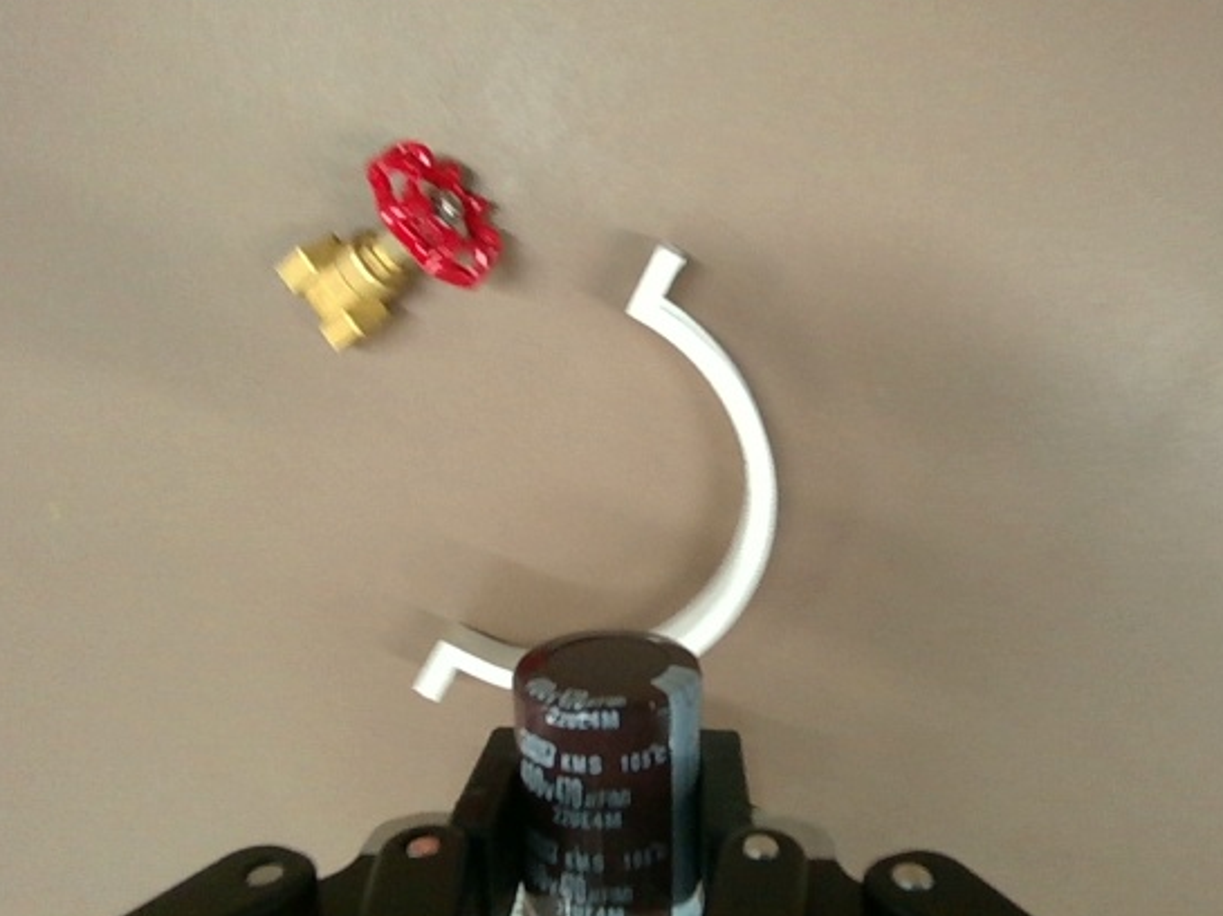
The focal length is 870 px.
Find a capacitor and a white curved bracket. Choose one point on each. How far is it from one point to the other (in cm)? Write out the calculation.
Capacitor: at (607, 703), depth ≈ 12.2 cm
White curved bracket: at (472, 654), depth ≈ 34.3 cm
Offset in the image plane ≈ 7.8 cm
Depth offset = 34.3 - 12.2 = 22.1 cm
Distance = sqrt(offset in the image plane^2 + depth offset^2) = sqrt(7.8^2 + 22.1^2) = 23.4 cm
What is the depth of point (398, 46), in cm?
29.6
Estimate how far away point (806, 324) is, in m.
0.320
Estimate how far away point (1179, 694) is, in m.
0.359
